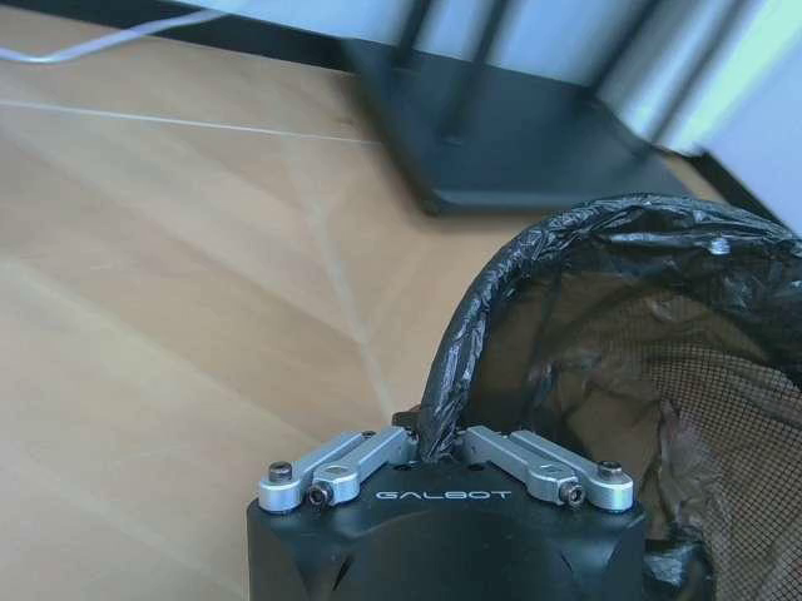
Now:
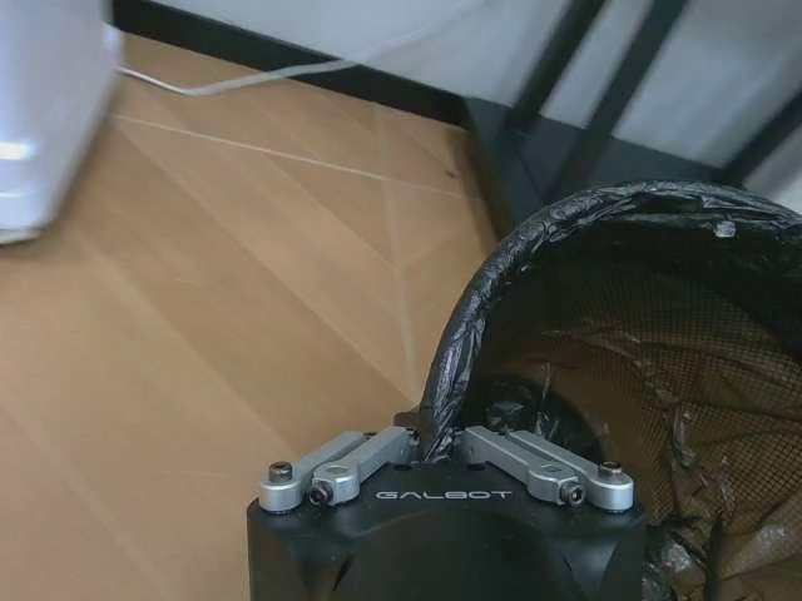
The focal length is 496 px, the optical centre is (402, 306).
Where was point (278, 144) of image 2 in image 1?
[161, 110]
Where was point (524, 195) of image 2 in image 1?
[421, 132]
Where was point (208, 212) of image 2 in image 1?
[105, 192]
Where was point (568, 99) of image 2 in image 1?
[442, 32]
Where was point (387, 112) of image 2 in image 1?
[266, 62]
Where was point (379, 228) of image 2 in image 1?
[287, 184]
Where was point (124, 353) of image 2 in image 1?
[59, 353]
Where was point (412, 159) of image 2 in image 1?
[304, 110]
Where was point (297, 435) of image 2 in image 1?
[261, 395]
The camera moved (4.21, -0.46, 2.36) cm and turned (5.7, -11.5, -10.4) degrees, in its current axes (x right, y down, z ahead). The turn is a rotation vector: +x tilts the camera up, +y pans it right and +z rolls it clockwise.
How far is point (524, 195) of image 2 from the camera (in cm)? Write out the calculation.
Match in image 1: (421, 132)
Lens distortion: small
With the camera's turn undone = (421, 132) rotated by (-5.7, 11.5, 10.4) degrees = (548, 196)
Parallax in x = 548 - 524 = 24 px
Pixels from centre = 548 - 402 = 146 px
Depth = (focal length * move right - pixels from centre * move ahead) / parallax = (496 * 4.21 - 146 * 2.36) / 24 = (2088.16 - 344.56) / 24 = 1743.6 / 24 = 72.6 cm
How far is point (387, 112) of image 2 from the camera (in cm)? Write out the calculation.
Match in image 1: (266, 62)
Lens distortion: small
With the camera's turn undone = (266, 62) rotated by (-5.7, 11.5, 10.4) degrees = (410, 115)
Parallax in x = 410 - 387 = 23 px
Pixels from centre = 410 - 402 = 8 px
Depth = (focal length * move right - pixels from centre * move ahead) / parallax = (496 * 4.21 - 8 * 2.36) / 23 = (2088.16 - 18.88) / 23 = 2069.28 / 23 = 90.0 cm
